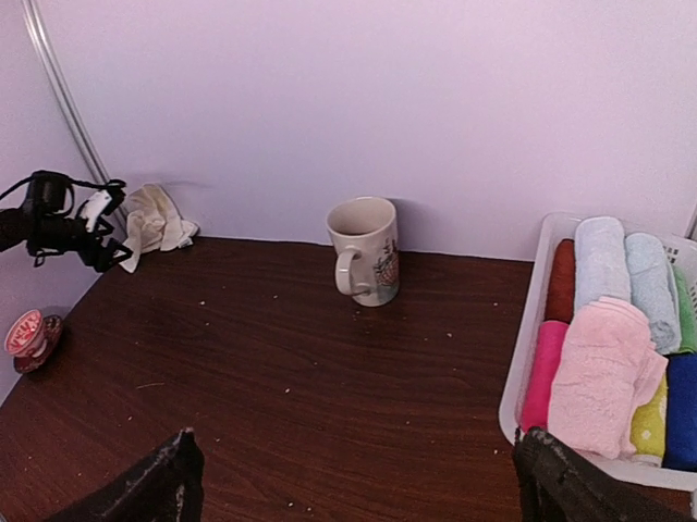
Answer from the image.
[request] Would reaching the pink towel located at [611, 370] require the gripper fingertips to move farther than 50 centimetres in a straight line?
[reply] Nope.
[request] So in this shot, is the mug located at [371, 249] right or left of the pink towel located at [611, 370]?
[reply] Left.
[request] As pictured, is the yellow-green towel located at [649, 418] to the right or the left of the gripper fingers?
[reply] Right.
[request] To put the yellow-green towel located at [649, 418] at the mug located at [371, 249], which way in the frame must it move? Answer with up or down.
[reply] Up.
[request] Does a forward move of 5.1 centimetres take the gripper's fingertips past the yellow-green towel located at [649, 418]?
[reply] Nope.
